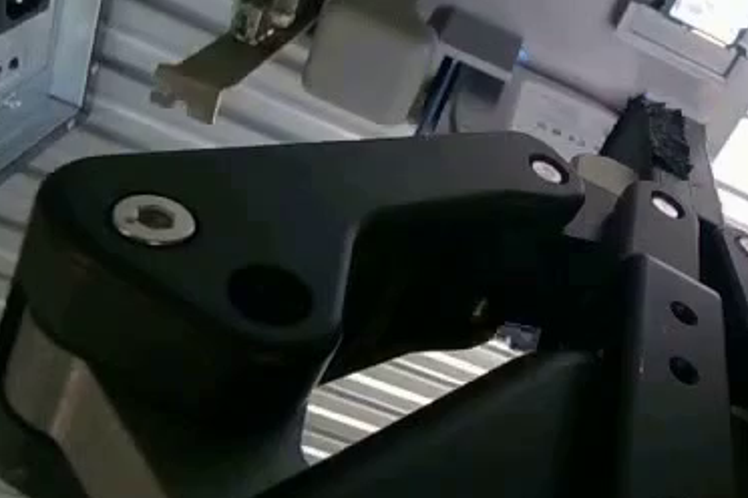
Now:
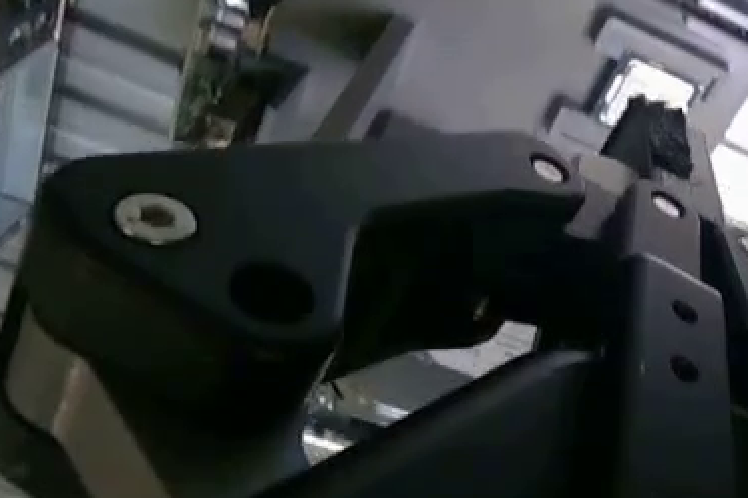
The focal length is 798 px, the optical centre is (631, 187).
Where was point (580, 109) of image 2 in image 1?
[649, 4]
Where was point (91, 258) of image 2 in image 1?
on the gripper
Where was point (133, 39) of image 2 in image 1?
out of view
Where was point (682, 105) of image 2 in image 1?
out of view
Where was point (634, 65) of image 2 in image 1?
out of view
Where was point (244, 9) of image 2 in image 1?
out of view
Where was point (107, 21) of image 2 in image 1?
out of view
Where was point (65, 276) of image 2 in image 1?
on the gripper
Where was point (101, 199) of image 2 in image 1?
on the gripper
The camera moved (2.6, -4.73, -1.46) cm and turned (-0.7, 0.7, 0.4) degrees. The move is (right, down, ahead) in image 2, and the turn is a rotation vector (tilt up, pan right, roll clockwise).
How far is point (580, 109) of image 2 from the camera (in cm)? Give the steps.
Same point in image 1: (649, 4)
Lens distortion: small
Corrected for the turn = (649, 4) rotated by (0.7, -0.7, -0.4) degrees = (638, -6)
Shift in y = -6 - 109 = -115 px
Pixels from centre = -6 - 187 = -193 px
Depth = (focal length × move down - pixels from centre × move ahead) / shift = (798 × (-4.73) - (-193) × (-1.46)) / (-115) = (-3774.54 - 281.78) / (-115) = -4056.32 / (-115) = 35.3 cm
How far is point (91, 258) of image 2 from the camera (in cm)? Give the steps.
Same point in image 1: it moves with the camera, so can't triangulate
Depth ≈ 6.4 cm
